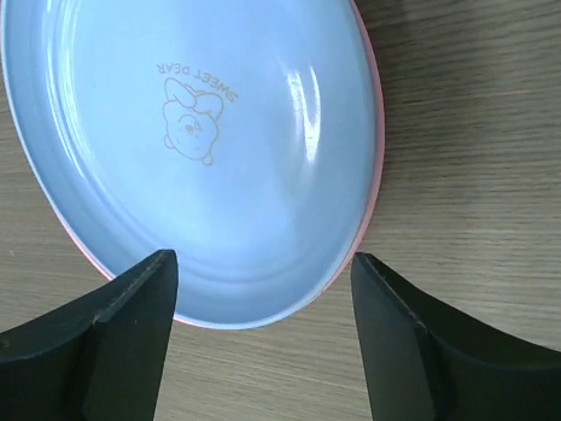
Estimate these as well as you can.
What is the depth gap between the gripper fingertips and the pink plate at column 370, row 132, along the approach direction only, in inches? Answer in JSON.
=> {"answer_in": 1.5}
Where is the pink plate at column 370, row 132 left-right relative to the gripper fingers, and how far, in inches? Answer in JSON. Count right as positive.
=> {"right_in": 1.4}
